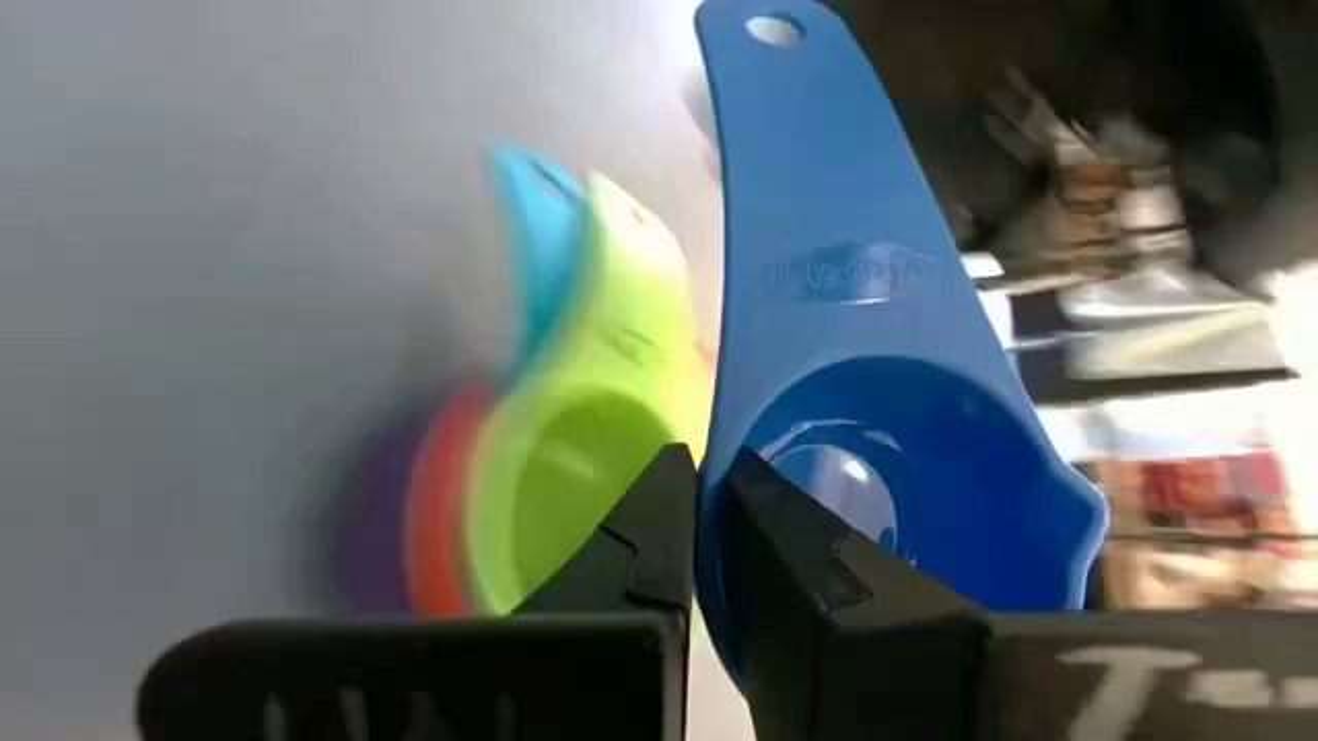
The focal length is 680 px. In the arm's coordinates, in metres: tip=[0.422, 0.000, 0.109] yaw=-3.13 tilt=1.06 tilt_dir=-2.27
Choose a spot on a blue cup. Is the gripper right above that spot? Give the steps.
Blue cup: pixel (886, 453)
Spot straight below the gripper: (502, 520)
Gap right in the image ≈ 0.026 m
Gap up in the image ≈ 0.007 m
Image right, in the arm's axes = (cos(yaw), sin(yaw)) = (cos(-3.13), sin(-3.13)) = (-1.000, -0.012)
Image up, in the arm's axes = (-sin(yaw), cos(yaw)) = (0.012, -1.000)
Move = gap right * image right + gap up * image up = 0.026 * (-1.000, -0.012) + 0.007 * (0.012, -1.000) = (-0.026, -0.007) m
Target = tip + move = (0.422, 0.000) + (-0.026, -0.007) = (0.396, -0.007) m
Length of the move = sqrt((-0.026)^2 + (-0.007)^2) = 0.027 m
Lined up (within 0.02 m)? 0.027 >= 0.02, so no
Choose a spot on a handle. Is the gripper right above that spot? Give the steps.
Handle: pixel (773, 83)
Spot straight below the gripper: (502, 520)
Gap right in the image ≈ 0.007 m
Gap up in the image ≈ 0.080 m
Image right, in the arm's axes = (cos(yaw), sin(yaw)) = (cos(-3.13), sin(-3.13)) = (-1.000, -0.012)
Image up, in the arm's axes = (-sin(yaw), cos(yaw)) = (0.012, -1.000)
Move = gap right * image right + gap up * image up = 0.007 * (-1.000, -0.012) + 0.080 * (0.012, -1.000) = (-0.006, -0.080) m
Target = tip + move = (0.422, 0.000) + (-0.006, -0.080) = (0.416, -0.080) m
Length of the move = sqrt((-0.006)^2 + (-0.080)^2) = 0.080 m
Lined up (within 0.02 m)? 0.080 >= 0.02, so no
